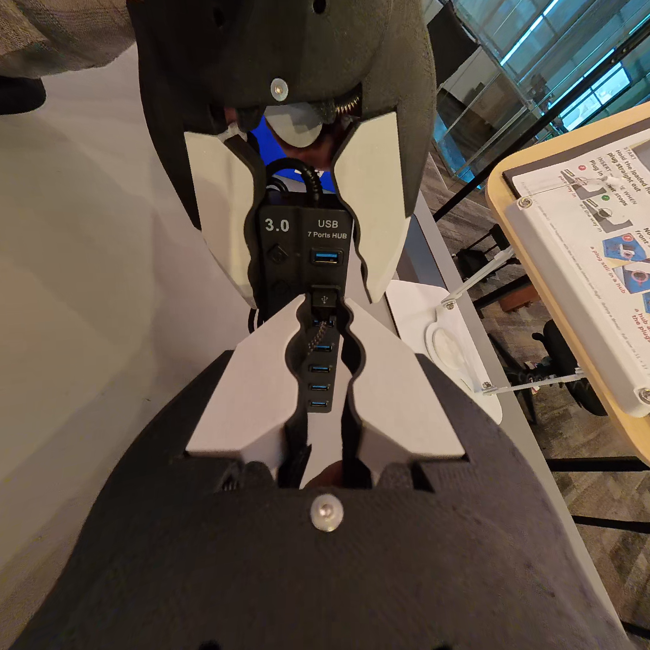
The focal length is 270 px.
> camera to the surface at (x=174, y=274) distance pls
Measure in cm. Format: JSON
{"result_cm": 24.6}
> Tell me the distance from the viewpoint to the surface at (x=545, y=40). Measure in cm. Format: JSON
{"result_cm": 418.9}
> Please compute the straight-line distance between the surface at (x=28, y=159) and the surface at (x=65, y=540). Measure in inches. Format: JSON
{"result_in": 11.1}
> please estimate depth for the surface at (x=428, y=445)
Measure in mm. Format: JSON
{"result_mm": 65}
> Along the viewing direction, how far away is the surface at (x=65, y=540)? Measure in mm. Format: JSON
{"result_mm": 150}
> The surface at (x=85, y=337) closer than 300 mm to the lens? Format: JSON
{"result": true}
